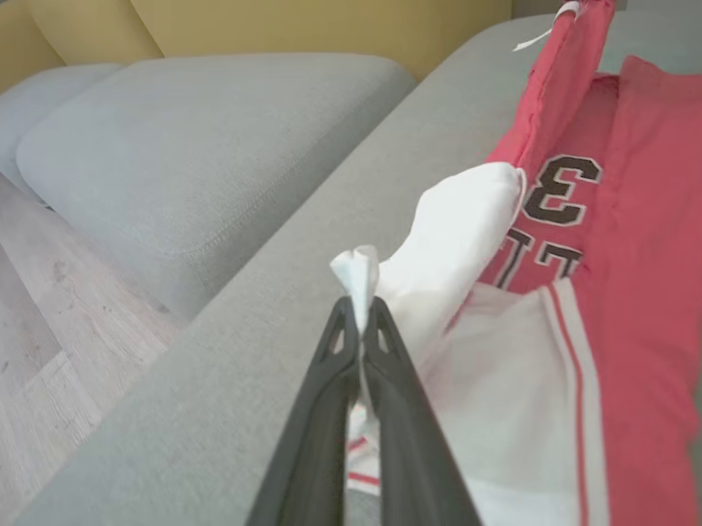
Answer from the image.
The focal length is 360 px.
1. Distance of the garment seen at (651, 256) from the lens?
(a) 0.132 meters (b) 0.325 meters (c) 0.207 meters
c
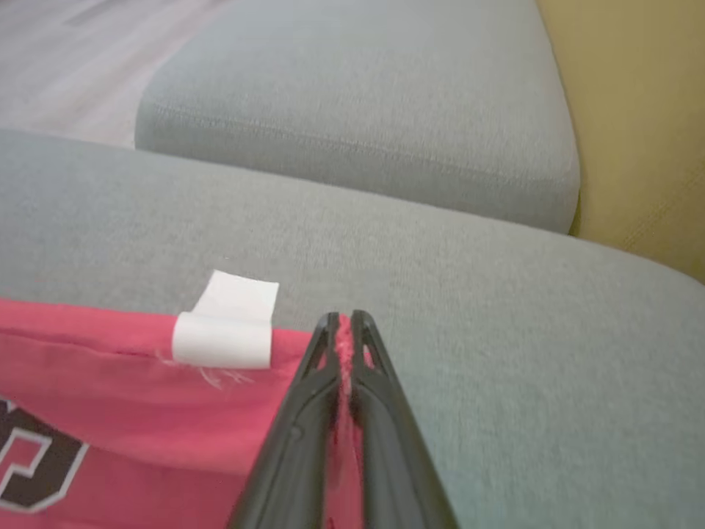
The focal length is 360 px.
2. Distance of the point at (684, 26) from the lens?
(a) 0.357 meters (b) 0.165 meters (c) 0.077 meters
a
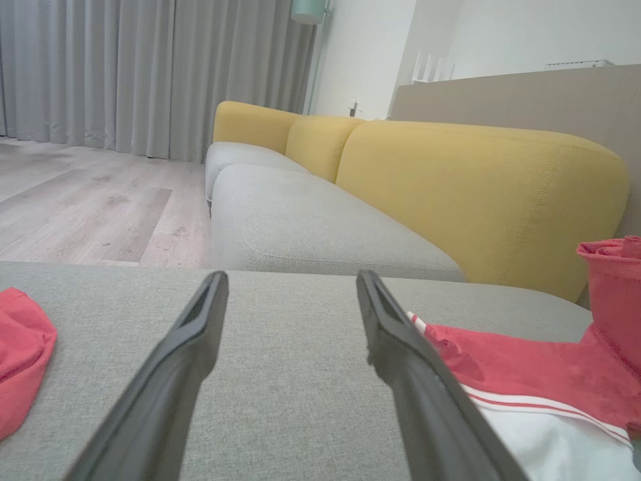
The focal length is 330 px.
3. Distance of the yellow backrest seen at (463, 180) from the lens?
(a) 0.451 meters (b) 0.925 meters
b
